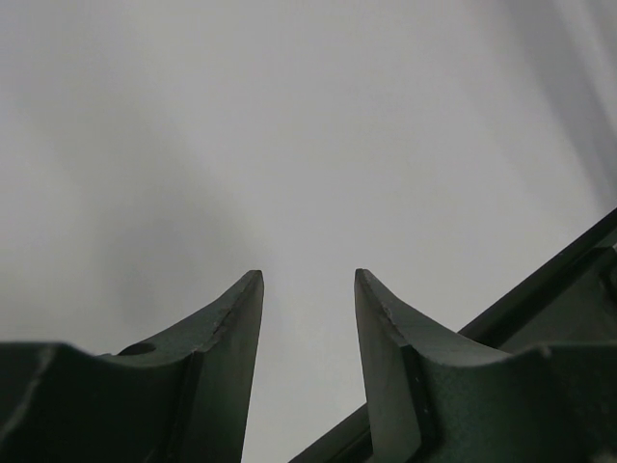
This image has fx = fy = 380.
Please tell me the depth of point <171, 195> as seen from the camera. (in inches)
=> 10.3 inches
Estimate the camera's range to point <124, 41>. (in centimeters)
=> 26.2 centimeters
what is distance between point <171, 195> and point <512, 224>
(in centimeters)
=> 30.1 centimeters
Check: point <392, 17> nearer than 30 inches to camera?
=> yes
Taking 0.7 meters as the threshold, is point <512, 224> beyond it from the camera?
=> no
